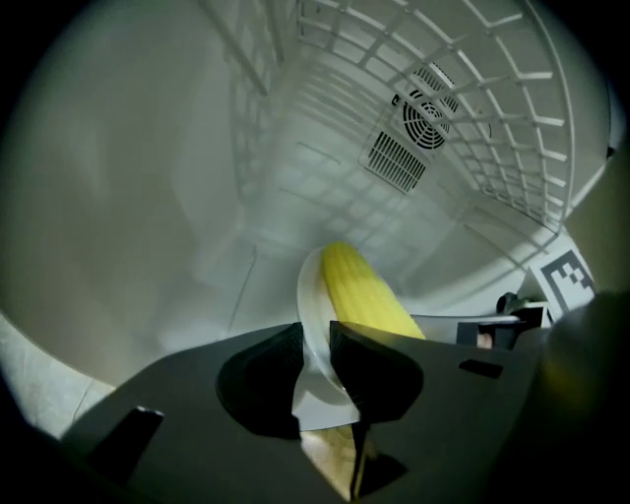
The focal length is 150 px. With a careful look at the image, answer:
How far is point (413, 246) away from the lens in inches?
9.51

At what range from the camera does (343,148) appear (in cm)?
15.5

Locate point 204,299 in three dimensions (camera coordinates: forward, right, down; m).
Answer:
(0.102, -0.093, 0.040)

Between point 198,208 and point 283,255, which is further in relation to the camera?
point 283,255

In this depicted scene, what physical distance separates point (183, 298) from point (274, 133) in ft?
0.607

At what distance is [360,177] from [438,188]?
5.38 inches

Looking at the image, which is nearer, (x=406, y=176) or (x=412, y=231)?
(x=406, y=176)

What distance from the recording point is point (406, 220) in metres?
0.216

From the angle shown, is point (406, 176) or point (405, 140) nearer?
point (405, 140)

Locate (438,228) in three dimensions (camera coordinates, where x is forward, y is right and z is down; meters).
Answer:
(0.223, 0.220, -0.041)

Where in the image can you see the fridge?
(148, 177)

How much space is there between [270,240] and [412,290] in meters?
0.277

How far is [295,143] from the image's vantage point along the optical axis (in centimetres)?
14.7

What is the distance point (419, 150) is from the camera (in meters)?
0.152

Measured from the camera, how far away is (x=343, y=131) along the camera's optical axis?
5.67 inches

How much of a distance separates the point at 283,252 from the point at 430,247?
10.44 inches

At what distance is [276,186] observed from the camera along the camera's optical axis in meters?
0.173

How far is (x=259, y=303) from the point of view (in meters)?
0.128
